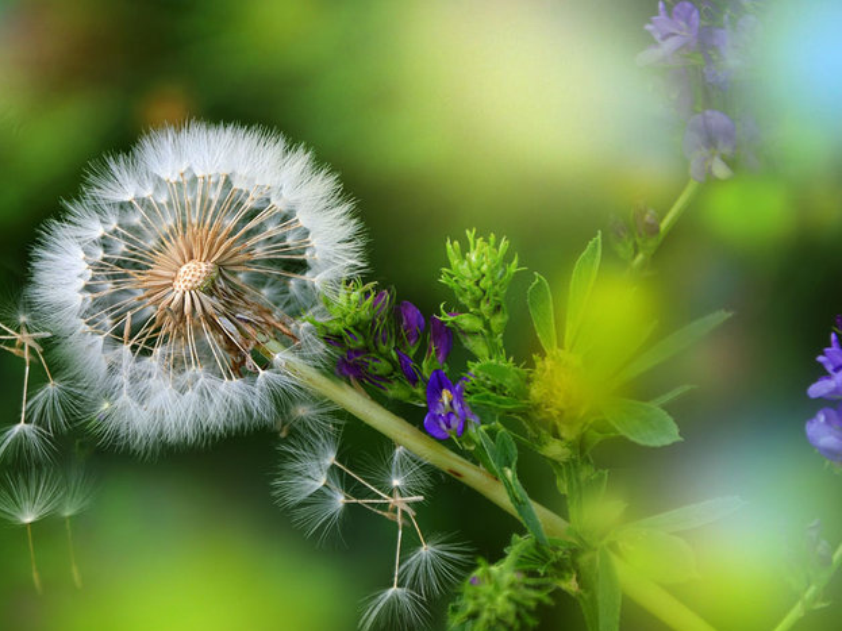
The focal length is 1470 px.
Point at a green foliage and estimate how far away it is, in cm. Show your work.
Location: (480, 292)
Edge pixels: (473, 230), (483, 358)
Apparent size = √((483 − 473)² + (358 − 230)²) = 128 px
True size ≈ 1.9 cm
Depth = focal length × true size / apparent size = 1470 × 1.9 / 128 = 21.8 cm
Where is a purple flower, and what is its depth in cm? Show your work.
Location: (710, 145)
Edge pixels: (706, 179), (712, 111)
Apparent size = √((712 − 706)² + (179 − 111)²) = 68 px
True size ≈ 1.1 cm
Depth = focal length × true size / apparent size = 1470 × 1.1 / 68 = 23.8 cm
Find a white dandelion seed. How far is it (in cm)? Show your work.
Location: (193, 280)
Edge pixels: (96, 418), (288, 145)
Apparent size = √((288 − 96)² + (418 − 145)²) = 334 px
True size ≈ 5.8 cm
Depth = focal length × true size / apparent size = 1470 × 5.8 / 334 = 25.5 cm
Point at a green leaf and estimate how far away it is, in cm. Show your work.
Location: (581, 288)
Edge pixels: (565, 347), (596, 234)
Apparent size = √((596 − 565)² + (347 − 234)²) = 117 px
True size ≈ 1.8 cm
Depth = focal length × true size / apparent size = 1470 × 1.8 / 117 = 22.6 cm
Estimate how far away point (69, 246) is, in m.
0.257
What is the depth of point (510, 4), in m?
0.273
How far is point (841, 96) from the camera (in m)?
0.254
